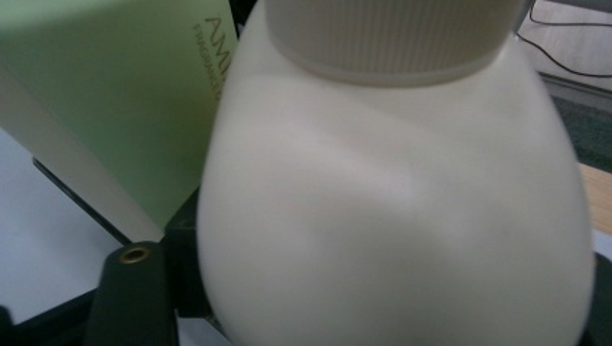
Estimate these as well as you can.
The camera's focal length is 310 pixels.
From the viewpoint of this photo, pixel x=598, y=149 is 41.6 in away.
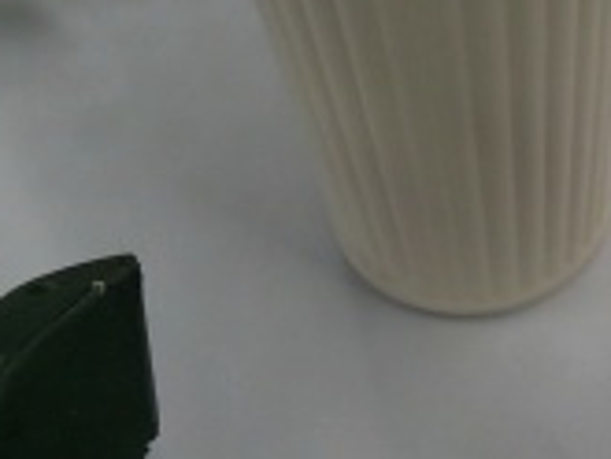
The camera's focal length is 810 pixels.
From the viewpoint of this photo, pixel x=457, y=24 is 4.0 in away.
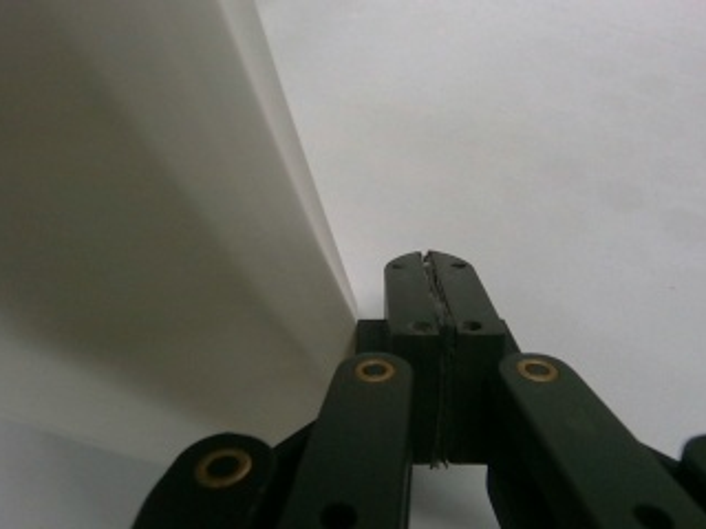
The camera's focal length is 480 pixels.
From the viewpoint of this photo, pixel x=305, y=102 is 6.3 in away.
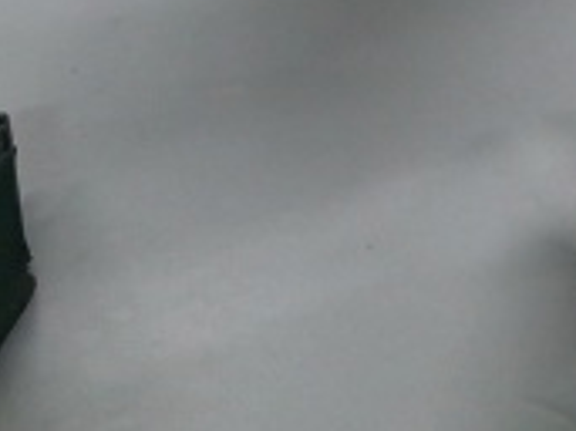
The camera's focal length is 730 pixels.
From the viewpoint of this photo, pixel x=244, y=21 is 4.7 in away.
